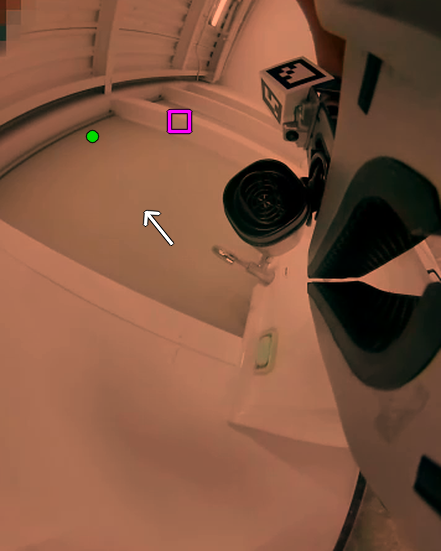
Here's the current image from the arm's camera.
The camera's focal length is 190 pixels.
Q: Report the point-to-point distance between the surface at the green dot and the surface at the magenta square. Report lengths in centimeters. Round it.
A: 77 cm
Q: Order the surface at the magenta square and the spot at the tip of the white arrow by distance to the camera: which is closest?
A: the spot at the tip of the white arrow
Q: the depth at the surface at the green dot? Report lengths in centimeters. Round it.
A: 114 cm
